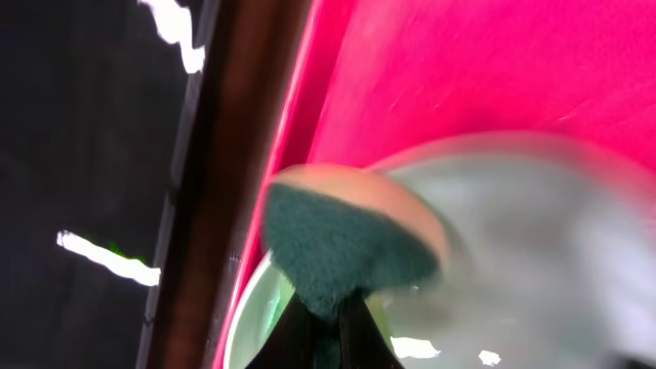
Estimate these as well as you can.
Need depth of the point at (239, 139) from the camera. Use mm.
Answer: About 146 millimetres from the camera.
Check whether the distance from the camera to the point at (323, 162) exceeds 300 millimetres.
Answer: no
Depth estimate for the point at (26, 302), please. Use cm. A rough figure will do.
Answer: Depth: 16 centimetres.
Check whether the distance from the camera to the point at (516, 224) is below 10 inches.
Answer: yes
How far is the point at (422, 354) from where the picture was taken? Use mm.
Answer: Approximately 146 millimetres.
